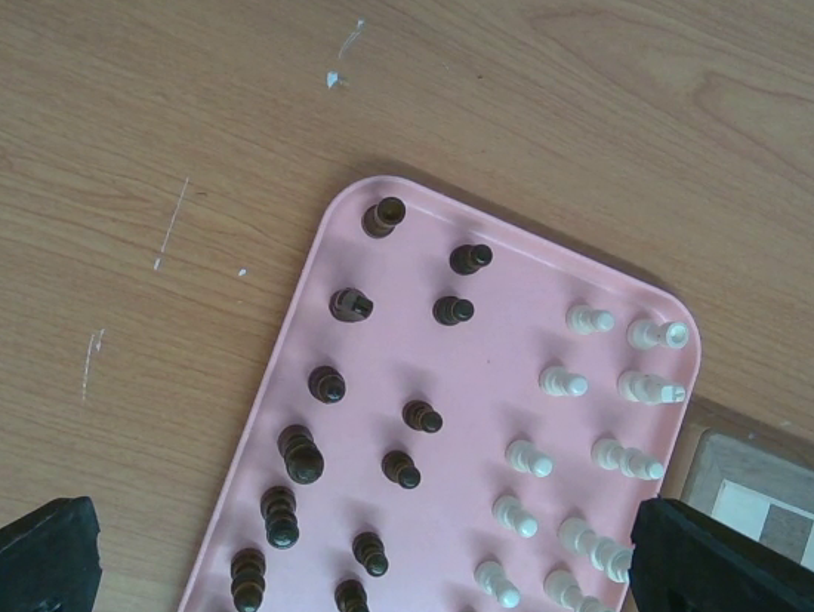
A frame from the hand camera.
I need to line up with the tray seen at (486, 412). How far sideways?
A) 6.4 centimeters to the left
B) 6.4 centimeters to the right
B) 6.4 centimeters to the right
What's the along-axis gap between the gripper tips and the tray seen at (486, 412)?
A) 18.7 centimeters
B) 31.2 centimeters
A) 18.7 centimeters
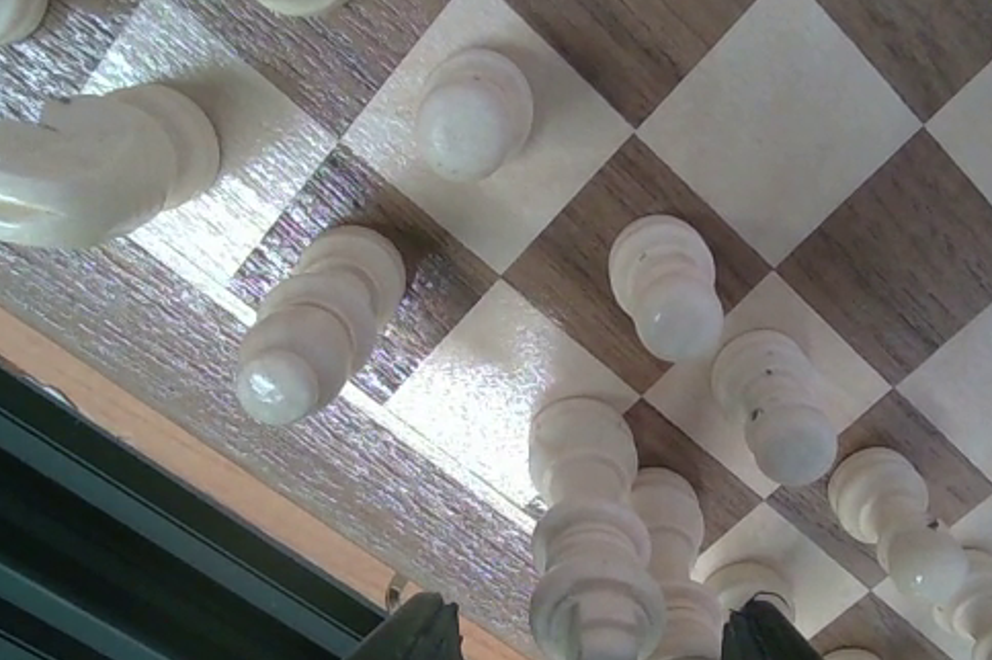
I need to line up with the black frame rail seen at (119, 566). How far sideways?
A) 11.4 centimeters to the left
B) 11.4 centimeters to the right
A) 11.4 centimeters to the left
What's the along-axis gap between the gripper tips and the black frame rail seen at (119, 566)?
A) 35.4 centimeters
B) 7.5 centimeters
C) 21.1 centimeters
D) 12.6 centimeters
B) 7.5 centimeters
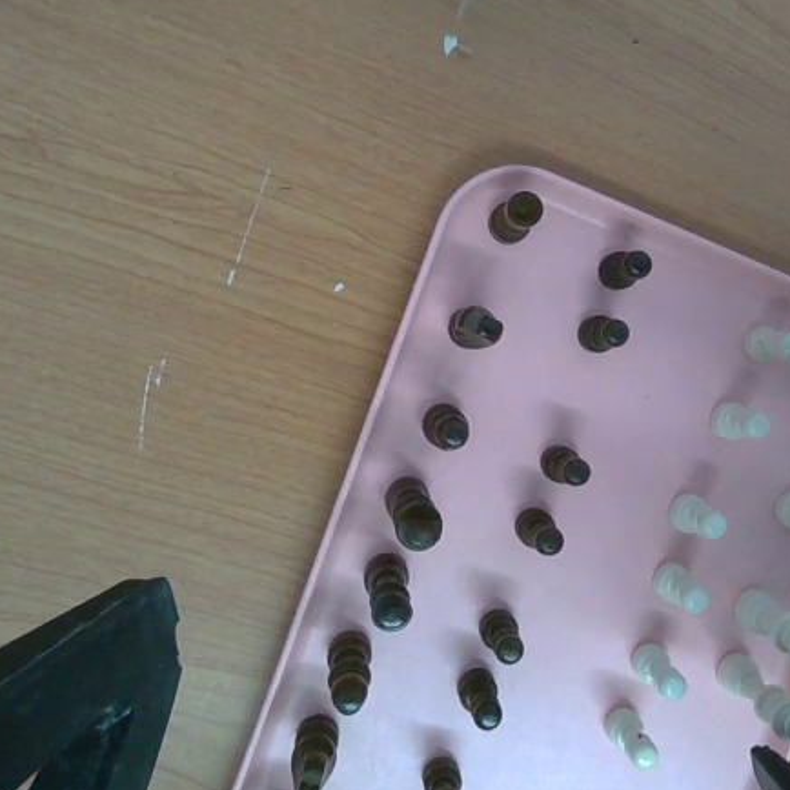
I need to line up with the tray seen at (636, 401). How far sideways?
A) 5.5 centimeters to the left
B) 5.5 centimeters to the right
B) 5.5 centimeters to the right
What's the along-axis gap between the gripper tips and the tray seen at (636, 401)?
A) 11.6 centimeters
B) 19.6 centimeters
B) 19.6 centimeters
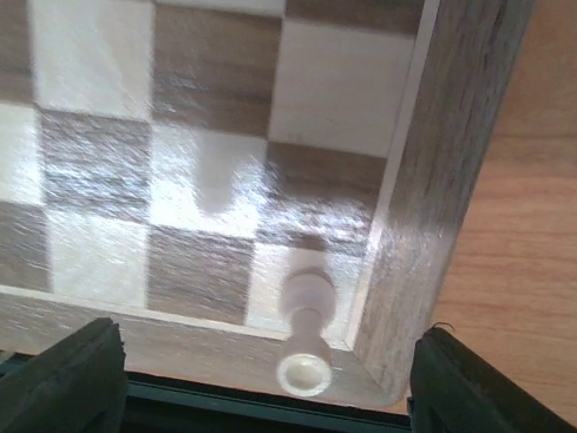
I need to line up with the board seen at (207, 58). How far sideways?
1.6 centimeters to the left
What's the along-axis gap between the gripper tips and the board seen at (207, 58)?
A) 0.8 centimeters
B) 1.4 centimeters
C) 4.3 centimeters
D) 2.4 centimeters
C) 4.3 centimeters
